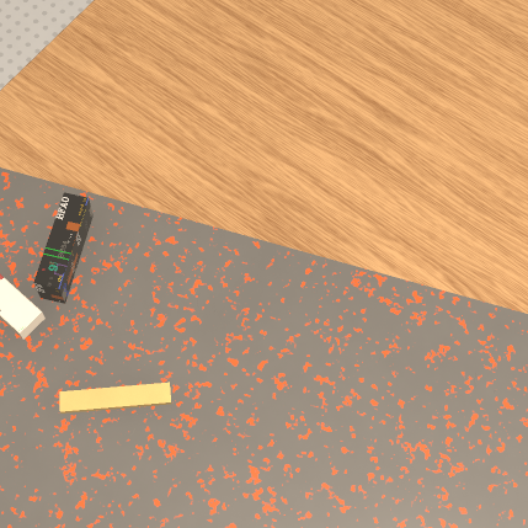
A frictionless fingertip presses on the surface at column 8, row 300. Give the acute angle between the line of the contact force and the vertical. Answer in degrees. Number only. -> 0
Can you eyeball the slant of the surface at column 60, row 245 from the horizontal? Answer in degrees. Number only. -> 0
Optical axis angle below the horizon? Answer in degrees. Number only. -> 66
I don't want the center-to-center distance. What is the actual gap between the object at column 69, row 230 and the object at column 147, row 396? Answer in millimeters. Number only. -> 84
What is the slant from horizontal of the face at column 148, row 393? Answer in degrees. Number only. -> 0
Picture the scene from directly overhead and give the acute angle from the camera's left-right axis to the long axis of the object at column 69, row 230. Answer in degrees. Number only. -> 78
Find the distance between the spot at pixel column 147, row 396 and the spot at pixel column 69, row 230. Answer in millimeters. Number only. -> 165
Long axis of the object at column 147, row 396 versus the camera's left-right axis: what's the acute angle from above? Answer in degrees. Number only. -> 7
